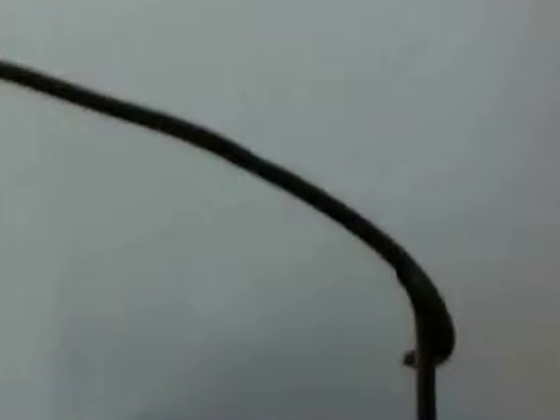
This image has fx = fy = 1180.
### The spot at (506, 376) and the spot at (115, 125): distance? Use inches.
2.2 inches

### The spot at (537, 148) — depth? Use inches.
5.6 inches

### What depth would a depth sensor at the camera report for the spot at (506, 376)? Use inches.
5.6 inches

